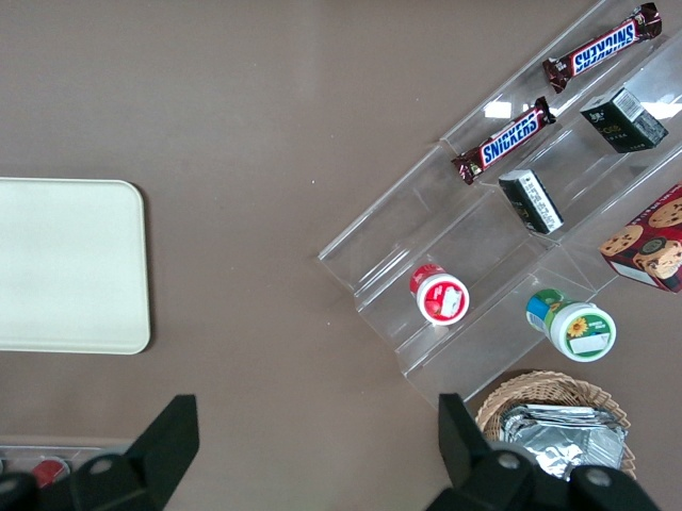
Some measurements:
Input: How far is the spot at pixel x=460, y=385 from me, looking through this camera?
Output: ~53.8 cm
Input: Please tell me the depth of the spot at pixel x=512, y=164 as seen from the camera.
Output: ~56.9 cm
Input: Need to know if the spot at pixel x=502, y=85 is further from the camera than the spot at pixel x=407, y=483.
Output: no
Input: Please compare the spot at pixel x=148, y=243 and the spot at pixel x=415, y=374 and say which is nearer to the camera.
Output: the spot at pixel x=415, y=374
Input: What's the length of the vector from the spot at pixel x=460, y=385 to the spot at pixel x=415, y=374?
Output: ~6.5 cm
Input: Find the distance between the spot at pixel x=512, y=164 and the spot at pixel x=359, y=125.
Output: ~21.2 cm
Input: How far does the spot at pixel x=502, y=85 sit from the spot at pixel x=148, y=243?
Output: ~53.9 cm
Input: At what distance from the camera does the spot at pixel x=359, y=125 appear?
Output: ~57.9 cm
